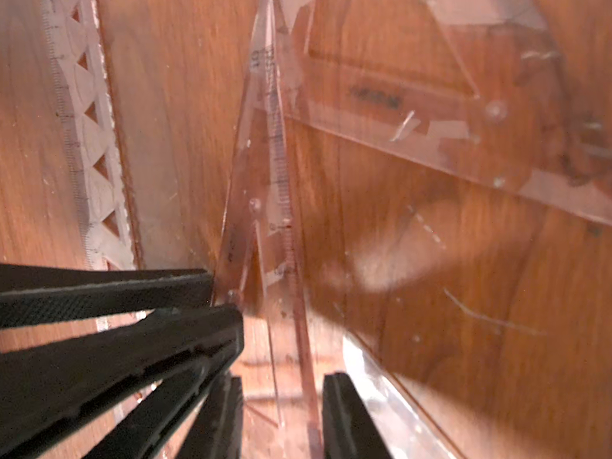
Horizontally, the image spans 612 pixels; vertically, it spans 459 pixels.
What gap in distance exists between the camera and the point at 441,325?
9.6cm

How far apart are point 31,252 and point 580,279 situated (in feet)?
0.68

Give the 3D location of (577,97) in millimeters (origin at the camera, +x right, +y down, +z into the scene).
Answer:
(48, -22, 70)

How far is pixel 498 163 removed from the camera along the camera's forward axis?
0.08 m

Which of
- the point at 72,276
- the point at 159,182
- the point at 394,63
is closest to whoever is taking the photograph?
the point at 394,63

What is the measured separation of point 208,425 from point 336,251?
0.05 m

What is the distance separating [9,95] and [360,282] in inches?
6.39

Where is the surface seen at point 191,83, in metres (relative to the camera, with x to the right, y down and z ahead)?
(-0.034, -0.040, 0.109)

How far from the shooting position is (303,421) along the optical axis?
0.417 feet

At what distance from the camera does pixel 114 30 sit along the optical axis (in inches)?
4.64

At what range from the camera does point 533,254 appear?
0.08 meters

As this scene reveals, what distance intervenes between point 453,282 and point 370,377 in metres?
0.04

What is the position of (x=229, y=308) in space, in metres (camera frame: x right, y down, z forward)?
(-0.022, 0.021, 0.117)

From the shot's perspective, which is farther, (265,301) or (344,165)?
(265,301)

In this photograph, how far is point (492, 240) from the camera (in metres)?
0.09

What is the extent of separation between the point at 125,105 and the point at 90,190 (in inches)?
1.55

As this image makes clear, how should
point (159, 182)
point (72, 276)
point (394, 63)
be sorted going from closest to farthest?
point (394, 63) → point (72, 276) → point (159, 182)

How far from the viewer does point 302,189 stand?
0.10 m

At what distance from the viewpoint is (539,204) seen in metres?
0.08

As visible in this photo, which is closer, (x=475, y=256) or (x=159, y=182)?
(x=475, y=256)

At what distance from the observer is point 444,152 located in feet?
0.27

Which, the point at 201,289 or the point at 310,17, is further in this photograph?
the point at 201,289
